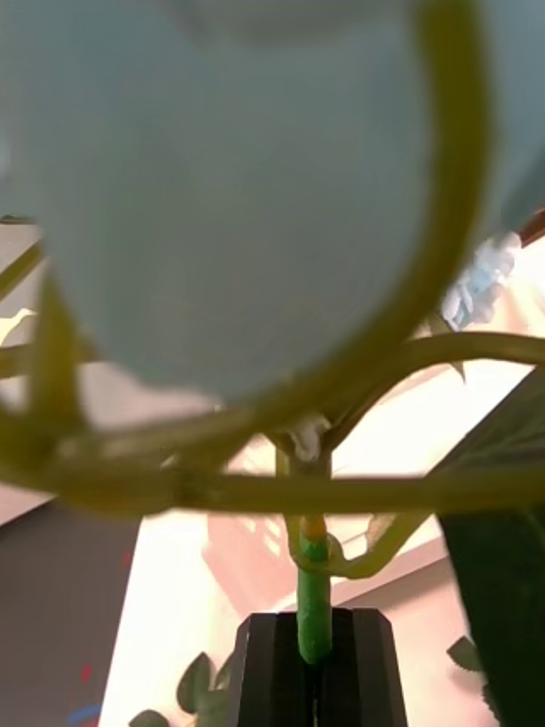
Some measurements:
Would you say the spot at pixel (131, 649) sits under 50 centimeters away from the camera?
Nope.
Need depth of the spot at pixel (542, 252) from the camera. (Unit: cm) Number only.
85.5
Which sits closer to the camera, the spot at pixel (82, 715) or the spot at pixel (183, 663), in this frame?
spot at pixel (183, 663)
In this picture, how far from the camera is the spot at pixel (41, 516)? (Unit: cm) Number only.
310.4
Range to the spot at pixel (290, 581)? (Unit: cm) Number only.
64.7
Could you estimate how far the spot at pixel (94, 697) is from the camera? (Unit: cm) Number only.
197.4
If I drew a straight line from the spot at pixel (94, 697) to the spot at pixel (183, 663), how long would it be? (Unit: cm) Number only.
151.7
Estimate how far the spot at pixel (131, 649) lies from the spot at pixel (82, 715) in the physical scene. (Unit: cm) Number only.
143.7
